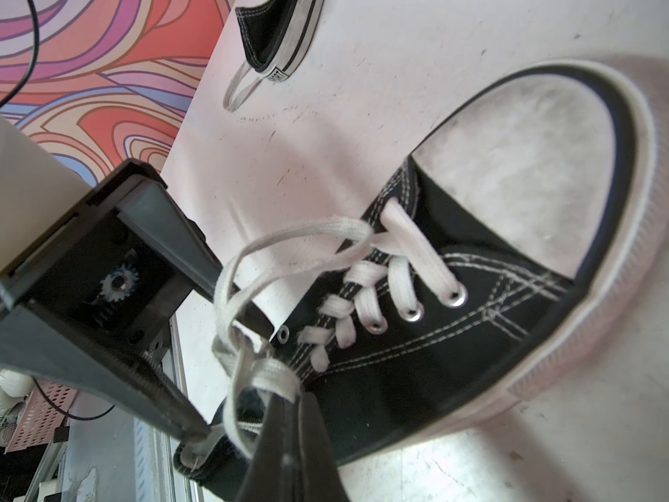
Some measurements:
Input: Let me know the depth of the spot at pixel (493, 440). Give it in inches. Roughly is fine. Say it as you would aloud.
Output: Five inches.
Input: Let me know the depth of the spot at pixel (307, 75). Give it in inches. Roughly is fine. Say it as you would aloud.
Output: Ten inches.
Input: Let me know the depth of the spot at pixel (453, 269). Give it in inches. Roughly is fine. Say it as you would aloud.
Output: Four inches.
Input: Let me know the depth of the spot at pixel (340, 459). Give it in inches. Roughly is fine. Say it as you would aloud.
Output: Five inches.
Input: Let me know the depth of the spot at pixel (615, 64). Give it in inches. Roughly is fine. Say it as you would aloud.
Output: Five inches.
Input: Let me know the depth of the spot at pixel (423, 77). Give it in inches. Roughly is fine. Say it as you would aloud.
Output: Seven inches.
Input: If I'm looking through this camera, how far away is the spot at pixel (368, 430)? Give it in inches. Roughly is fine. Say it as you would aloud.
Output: Five inches.
